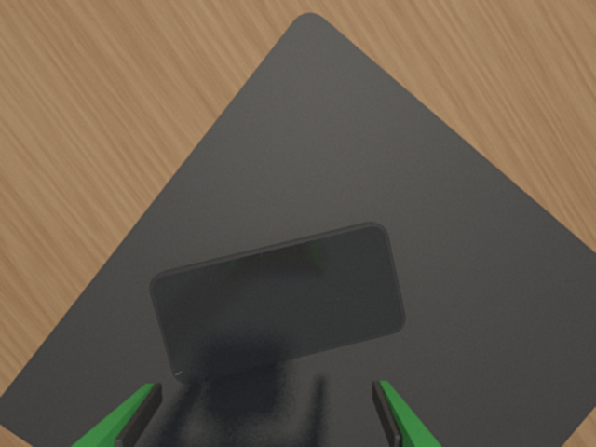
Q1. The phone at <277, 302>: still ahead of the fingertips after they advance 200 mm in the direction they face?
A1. No.

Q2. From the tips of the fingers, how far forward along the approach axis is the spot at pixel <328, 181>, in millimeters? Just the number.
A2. 95

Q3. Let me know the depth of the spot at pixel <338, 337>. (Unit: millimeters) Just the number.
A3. 199

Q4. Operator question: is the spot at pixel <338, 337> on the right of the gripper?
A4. Yes.

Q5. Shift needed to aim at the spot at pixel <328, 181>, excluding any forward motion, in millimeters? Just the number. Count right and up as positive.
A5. (+29, +72)

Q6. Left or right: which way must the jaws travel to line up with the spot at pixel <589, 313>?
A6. right

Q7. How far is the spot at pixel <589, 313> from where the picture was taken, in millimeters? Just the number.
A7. 214

